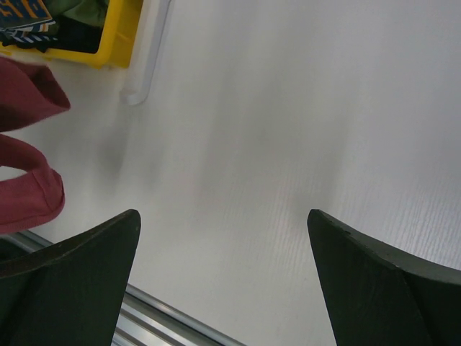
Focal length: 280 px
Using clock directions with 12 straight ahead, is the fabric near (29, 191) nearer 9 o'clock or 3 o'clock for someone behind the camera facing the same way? 9 o'clock
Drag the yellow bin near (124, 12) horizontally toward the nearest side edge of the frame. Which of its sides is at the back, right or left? Right
